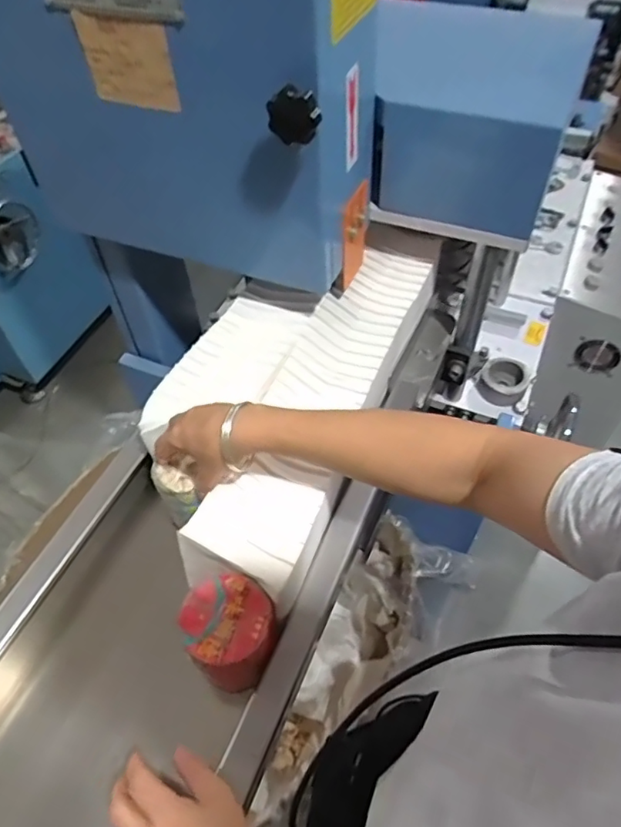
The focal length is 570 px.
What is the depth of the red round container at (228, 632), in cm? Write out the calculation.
Endpoints: (230, 572), (230, 693)
True size ≈ 11.8 cm
Size in the image = 693 - 572 = 121 px
Distance from the camera = focal length * true size / size in the image = 570 * 11.8 / 121 = 55.6 cm
